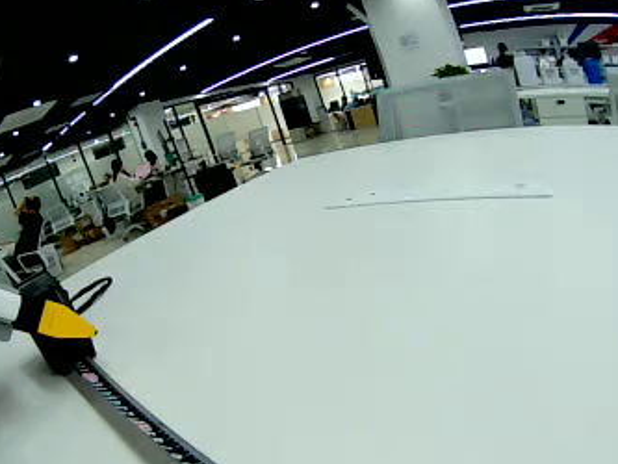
Say whether point [223, 143] is located less than 700 centimetres from the camera that shot this. (Y/N) Y.
Can you tell me whether point [201, 364] or point [418, 39] is closer to the camera? point [201, 364]
What's the depth to point [344, 84] (cm)? 564
Would you say point [47, 205] sits under 200 centimetres away from the camera? (Y/N) N.
How much distance separates the camera from point [175, 123] (cm)? 527
So how far is point [344, 84] from point [223, 143] (cm)? 202
